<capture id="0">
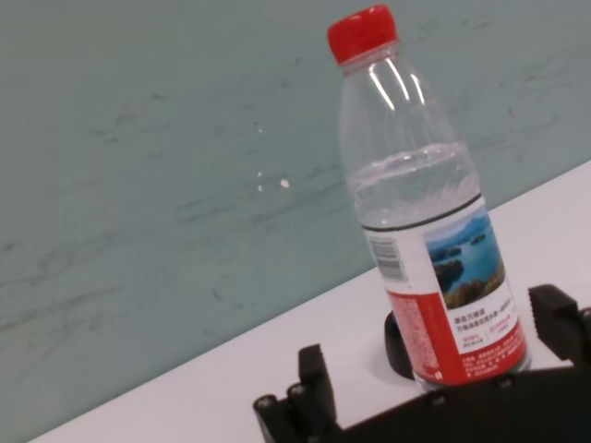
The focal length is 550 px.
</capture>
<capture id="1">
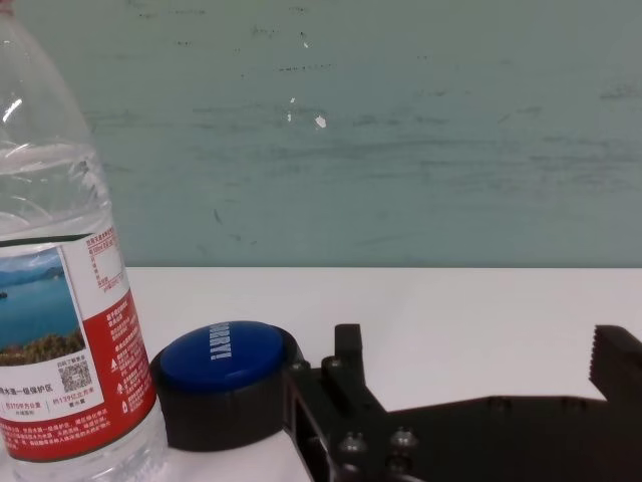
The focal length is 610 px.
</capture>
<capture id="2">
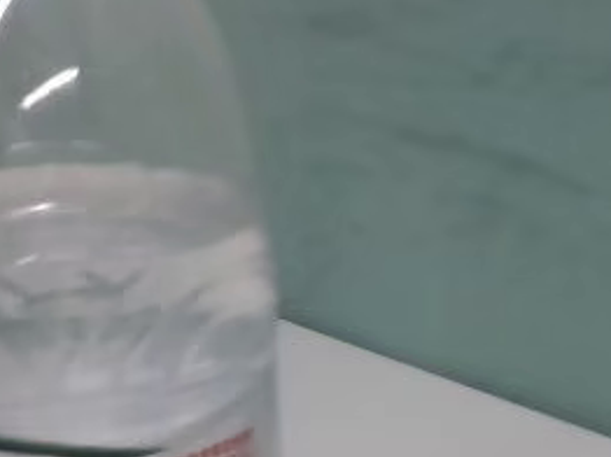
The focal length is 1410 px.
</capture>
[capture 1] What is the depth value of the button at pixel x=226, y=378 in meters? 0.292 metres
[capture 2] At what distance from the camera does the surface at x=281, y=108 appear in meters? 0.668 metres
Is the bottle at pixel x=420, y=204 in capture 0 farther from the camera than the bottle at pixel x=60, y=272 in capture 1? yes
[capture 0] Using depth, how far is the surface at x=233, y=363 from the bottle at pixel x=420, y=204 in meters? 0.295 metres
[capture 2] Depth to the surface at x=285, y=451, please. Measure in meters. 0.530 metres
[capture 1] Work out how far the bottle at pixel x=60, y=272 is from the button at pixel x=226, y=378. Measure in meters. 0.100 metres
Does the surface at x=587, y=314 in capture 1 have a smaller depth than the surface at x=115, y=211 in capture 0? yes
